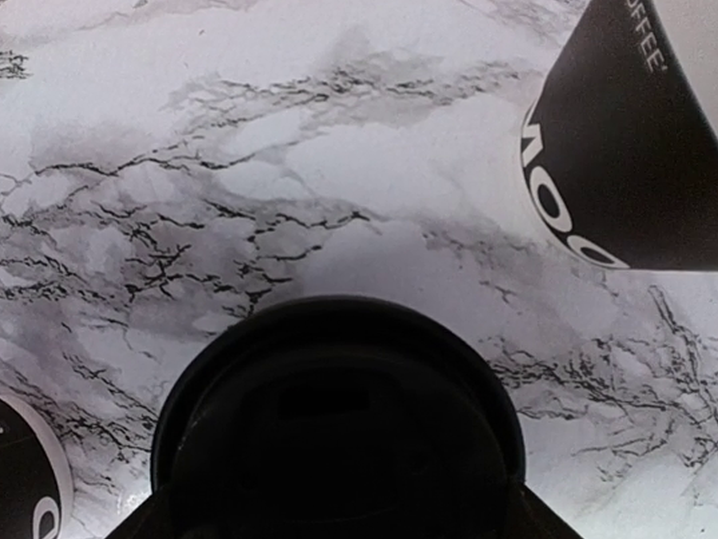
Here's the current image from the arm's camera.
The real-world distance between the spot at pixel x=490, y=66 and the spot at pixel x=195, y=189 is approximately 0.109 meters.
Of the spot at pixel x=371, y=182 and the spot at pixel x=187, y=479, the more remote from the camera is the spot at pixel x=371, y=182.
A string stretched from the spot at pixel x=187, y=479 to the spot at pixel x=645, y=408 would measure 0.149 meters.
